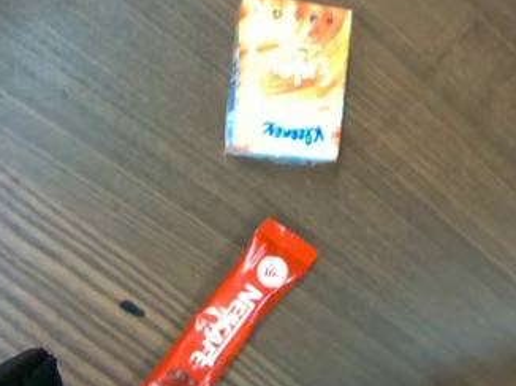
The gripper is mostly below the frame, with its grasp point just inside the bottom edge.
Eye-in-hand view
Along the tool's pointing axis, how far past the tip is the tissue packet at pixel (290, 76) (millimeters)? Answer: About 168 mm
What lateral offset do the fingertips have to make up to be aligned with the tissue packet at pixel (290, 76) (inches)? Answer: 0.5 in to the left
